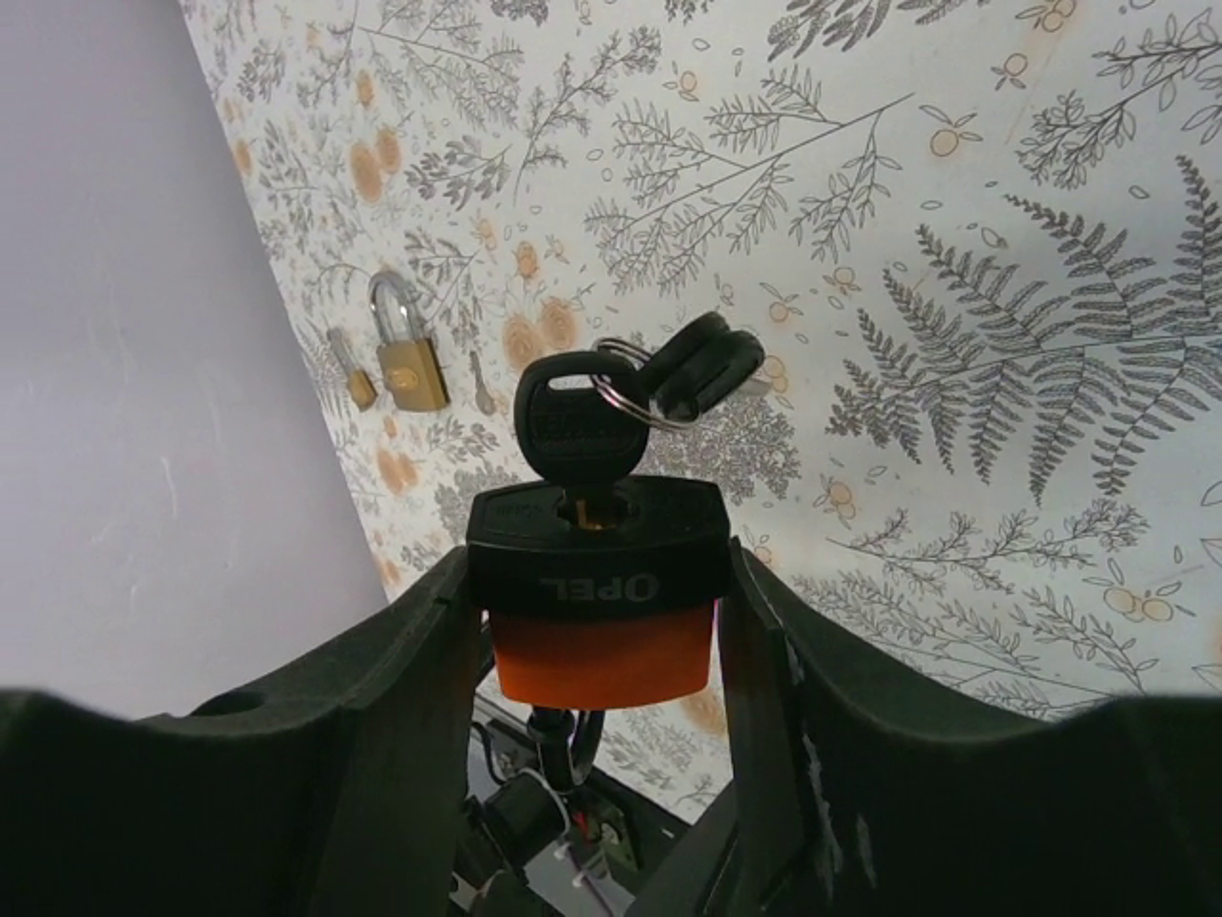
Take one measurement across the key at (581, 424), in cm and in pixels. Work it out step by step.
Actual size ~ 3.2 cm
Edge pixels: (572, 352), (594, 526)
Size in the image = sqrt((594 - 572)**2 + (526 - 352)**2) = 175 px
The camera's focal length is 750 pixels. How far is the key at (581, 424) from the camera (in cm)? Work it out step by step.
Depth = focal length * actual size / size in the image = 750 * 3.2 / 175 = 13.7 cm
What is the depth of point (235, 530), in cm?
74.8
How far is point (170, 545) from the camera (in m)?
0.712
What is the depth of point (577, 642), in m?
0.138
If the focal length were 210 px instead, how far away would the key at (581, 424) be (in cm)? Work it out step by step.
Depth = focal length * actual size / size in the image = 210 * 3.2 / 175 = 3.8 cm
